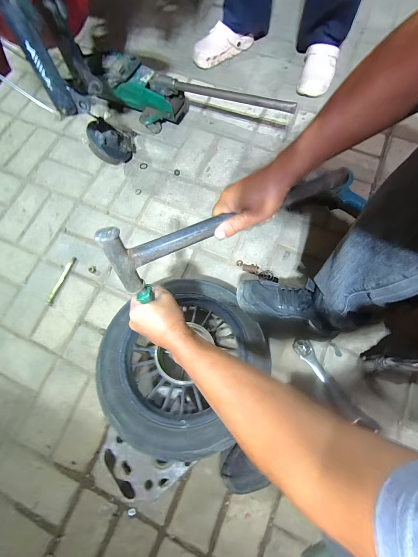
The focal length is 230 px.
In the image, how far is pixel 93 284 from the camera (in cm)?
62.7

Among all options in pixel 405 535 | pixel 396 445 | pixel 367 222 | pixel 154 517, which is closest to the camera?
pixel 405 535

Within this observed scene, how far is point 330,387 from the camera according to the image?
1.762ft

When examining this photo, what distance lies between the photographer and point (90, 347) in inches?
22.95

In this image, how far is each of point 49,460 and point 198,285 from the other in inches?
20.55

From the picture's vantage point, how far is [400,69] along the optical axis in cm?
23.6

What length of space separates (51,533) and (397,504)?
0.693 m

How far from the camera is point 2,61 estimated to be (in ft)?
1.697

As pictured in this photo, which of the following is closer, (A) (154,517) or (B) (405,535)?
(B) (405,535)

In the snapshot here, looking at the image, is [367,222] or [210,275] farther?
[210,275]

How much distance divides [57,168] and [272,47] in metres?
0.863

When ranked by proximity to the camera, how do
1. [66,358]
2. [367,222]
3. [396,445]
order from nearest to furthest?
[396,445] < [367,222] < [66,358]

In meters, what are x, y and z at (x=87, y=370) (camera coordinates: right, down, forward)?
(-0.301, 0.227, 0.569)

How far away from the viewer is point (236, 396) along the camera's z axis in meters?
0.254

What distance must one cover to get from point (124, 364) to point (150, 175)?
555 mm

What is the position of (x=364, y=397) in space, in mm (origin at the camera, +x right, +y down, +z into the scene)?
(361, 276, 536)

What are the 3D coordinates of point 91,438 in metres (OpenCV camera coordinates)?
(-0.271, 0.369, 0.531)

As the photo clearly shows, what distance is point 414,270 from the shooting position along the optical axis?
250mm

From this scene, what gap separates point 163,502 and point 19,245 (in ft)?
2.448

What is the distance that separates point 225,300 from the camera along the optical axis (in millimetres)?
537

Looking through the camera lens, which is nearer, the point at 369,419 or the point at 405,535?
the point at 405,535

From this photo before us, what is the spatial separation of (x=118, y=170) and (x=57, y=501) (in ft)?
2.810

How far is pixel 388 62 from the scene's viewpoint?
0.241 meters
